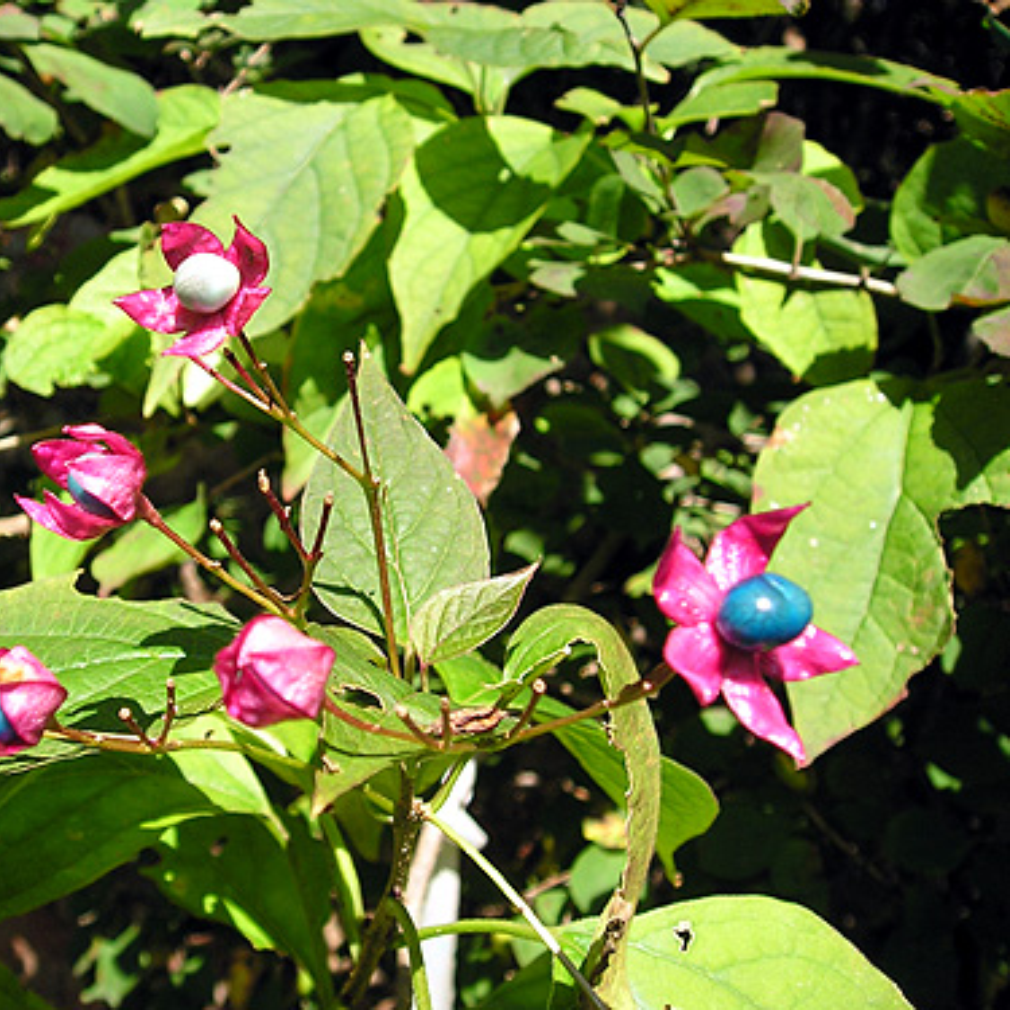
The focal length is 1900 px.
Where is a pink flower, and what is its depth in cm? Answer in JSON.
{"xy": [744, 626], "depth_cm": 15.2}
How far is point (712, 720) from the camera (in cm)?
28.0
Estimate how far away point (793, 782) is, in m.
0.278
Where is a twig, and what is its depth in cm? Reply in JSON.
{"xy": [806, 273], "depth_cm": 23.1}
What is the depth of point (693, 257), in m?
0.237
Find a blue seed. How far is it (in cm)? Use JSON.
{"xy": [763, 612], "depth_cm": 15.1}
